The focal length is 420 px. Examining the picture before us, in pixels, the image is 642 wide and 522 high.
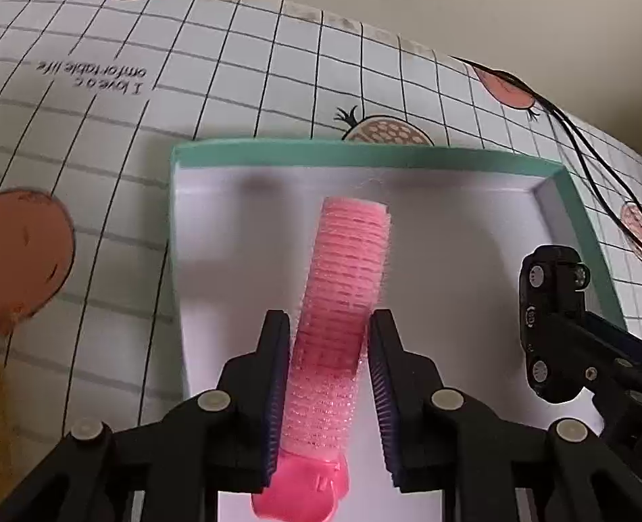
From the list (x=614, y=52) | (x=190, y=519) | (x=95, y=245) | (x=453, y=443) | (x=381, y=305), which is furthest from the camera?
(x=614, y=52)

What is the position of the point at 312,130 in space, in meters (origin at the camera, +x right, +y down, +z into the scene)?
(-0.005, -0.069, 0.213)

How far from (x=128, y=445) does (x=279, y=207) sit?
12.8 cm

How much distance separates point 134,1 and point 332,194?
0.604 feet

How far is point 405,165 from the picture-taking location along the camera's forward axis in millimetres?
199

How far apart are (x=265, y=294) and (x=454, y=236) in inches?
4.15

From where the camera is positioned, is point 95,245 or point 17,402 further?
point 95,245

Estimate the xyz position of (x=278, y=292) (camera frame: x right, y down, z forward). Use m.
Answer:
(-0.017, 0.013, 0.171)

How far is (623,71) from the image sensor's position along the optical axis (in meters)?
0.315

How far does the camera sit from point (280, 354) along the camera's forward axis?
102 millimetres

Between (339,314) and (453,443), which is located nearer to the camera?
(453,443)

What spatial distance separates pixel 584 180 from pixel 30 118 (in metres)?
0.384

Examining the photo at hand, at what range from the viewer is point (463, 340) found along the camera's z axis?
0.191 m

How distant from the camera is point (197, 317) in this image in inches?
6.15

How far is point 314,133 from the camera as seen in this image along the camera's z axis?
213 mm

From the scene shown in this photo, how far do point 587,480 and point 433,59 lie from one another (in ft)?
0.952

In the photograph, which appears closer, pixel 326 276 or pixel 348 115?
pixel 326 276

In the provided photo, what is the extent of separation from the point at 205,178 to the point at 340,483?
0.125 m

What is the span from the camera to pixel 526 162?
222mm

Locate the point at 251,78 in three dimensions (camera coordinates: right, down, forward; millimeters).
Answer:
(-39, -101, 213)

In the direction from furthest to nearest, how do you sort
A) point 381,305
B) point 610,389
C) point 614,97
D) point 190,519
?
point 614,97, point 381,305, point 610,389, point 190,519

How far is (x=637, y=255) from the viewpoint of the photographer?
0.913 feet

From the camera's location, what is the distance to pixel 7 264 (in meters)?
0.138
